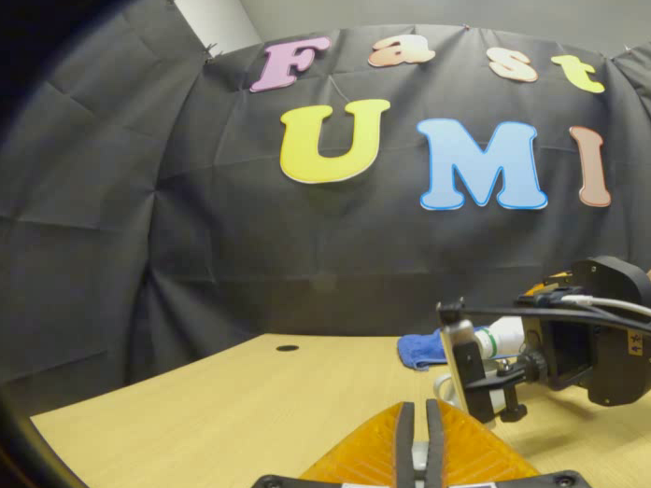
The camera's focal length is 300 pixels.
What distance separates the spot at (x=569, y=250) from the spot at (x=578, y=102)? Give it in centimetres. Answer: about 63.3 centimetres
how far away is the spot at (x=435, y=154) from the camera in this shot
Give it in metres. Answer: about 0.764 metres
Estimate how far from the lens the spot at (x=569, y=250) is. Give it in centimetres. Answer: about 61.9 centimetres
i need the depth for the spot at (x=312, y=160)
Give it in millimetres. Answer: about 852 millimetres
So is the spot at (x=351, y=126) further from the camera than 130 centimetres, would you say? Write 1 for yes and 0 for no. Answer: 0
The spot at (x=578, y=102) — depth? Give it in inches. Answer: about 24.8 inches
